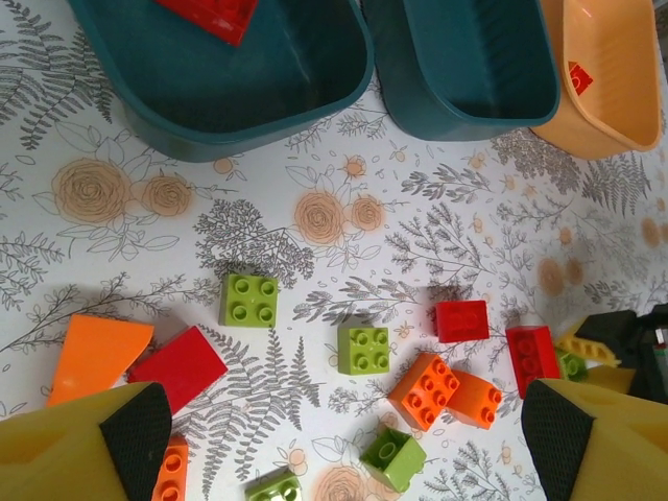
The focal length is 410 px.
Would the glossy red brick at 460,318 need a longer hook than the small orange brick at 170,485 to pull it in to the camera? yes
In top-left-origin pixel coordinates, would checking whether the y of the glossy red brick at 460,318 exceeds the y of the small orange brick at 170,485 return true? no
If the gripper moved sideways into the glossy red brick at 460,318, which side of the gripper, right or left, would trail behind the contact, as the camera sees it? left
If the image were flipped top-to-bottom, would the small orange brick at 170,485 lie to the right or left of the glossy red brick at 460,318? left
Does a band rising from the image's bottom edge touch the small orange brick at 170,485 before it touches the glossy red brick at 460,318? yes
